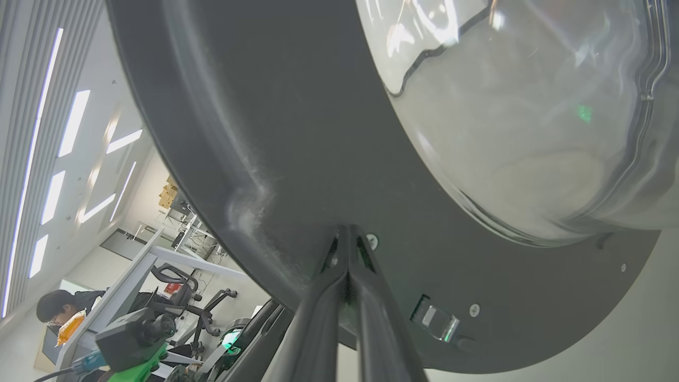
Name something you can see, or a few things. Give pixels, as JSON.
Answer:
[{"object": "latch", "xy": [437, 318]}, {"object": "person", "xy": [59, 313]}]

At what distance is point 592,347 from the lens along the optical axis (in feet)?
1.41
